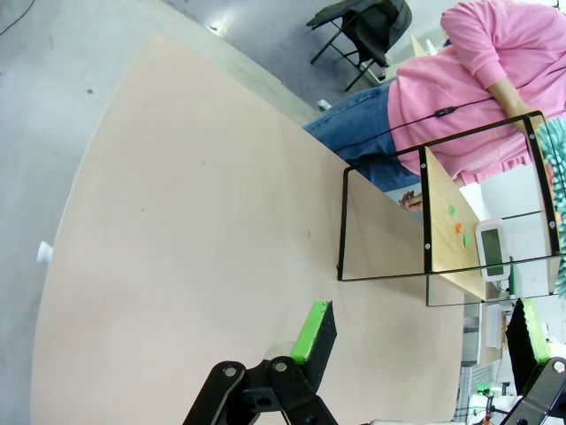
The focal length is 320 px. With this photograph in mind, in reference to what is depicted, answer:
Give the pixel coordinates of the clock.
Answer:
(491, 247)

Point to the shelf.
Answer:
(445, 252)

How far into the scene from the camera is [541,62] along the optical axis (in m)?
0.466
